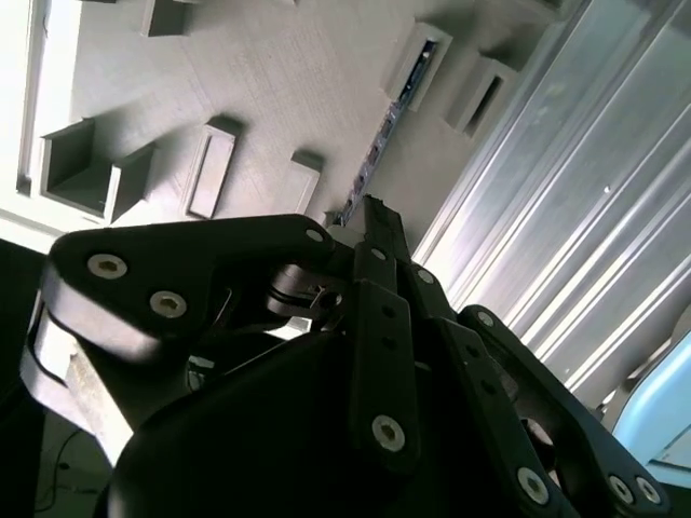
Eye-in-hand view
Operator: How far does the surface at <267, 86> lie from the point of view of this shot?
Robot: 0.218 meters
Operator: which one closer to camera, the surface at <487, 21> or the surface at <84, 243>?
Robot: the surface at <84, 243>
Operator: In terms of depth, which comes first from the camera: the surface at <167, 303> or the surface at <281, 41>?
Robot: the surface at <167, 303>
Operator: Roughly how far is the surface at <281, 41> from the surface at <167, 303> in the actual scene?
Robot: 0.175 meters
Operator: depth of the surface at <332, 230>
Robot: 0.139 meters
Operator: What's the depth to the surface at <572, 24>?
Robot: 0.210 meters
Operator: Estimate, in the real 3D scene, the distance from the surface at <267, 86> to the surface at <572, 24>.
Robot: 0.155 meters
